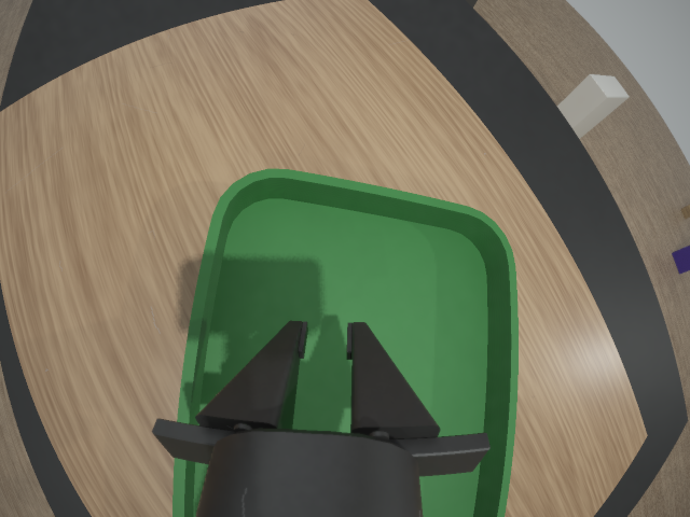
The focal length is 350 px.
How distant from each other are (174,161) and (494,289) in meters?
0.22

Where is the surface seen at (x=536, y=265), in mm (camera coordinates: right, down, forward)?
(145, 5, 236)

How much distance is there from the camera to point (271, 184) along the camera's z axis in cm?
18.7

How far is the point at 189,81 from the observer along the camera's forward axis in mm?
221

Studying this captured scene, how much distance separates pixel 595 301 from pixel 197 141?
0.33 meters

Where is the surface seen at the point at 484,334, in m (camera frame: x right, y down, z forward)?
(0.089, 0.048, 0.205)

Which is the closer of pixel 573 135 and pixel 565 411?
pixel 565 411

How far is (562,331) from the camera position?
8.82 inches

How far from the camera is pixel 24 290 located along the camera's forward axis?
15.2 centimetres

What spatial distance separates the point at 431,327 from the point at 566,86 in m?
2.71

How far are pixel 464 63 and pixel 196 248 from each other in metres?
0.30

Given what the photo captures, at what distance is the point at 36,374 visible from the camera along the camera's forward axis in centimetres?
14.0

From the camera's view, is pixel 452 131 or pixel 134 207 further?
pixel 452 131

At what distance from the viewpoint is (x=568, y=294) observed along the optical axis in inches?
9.28

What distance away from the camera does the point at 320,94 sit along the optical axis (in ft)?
0.79

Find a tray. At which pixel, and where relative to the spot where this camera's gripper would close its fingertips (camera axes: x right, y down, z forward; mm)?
(378, 278), offset (27, -16, 63)

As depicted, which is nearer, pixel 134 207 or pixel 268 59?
pixel 134 207

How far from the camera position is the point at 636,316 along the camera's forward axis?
252 mm
